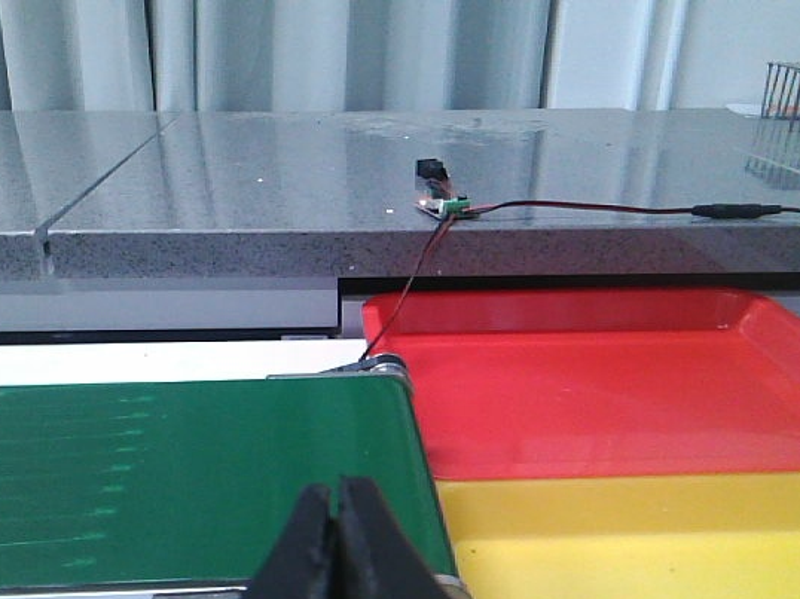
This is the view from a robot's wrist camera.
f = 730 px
Need to know: does aligning with the red tray located at column 602, row 387 require a leftward move of the jaws? True or false?
False
